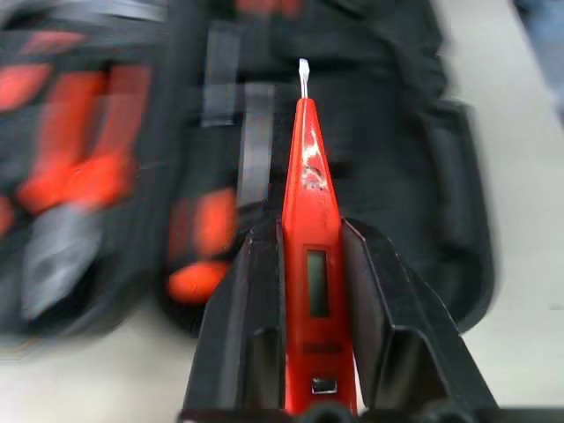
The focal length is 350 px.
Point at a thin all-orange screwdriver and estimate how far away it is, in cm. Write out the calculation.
Position in the image: (308, 256)
Edges: (284, 236), (341, 235)
Span in the image = √((341 - 284)² + (236 - 235)²) = 57 px
Actual span ≈ 1.5 cm
Depth = focal length · actual span / span in the image = 350 · 1.5 / 57 = 9.2 cm
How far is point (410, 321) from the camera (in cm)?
5.9
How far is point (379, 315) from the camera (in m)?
0.062
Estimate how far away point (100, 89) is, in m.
0.198
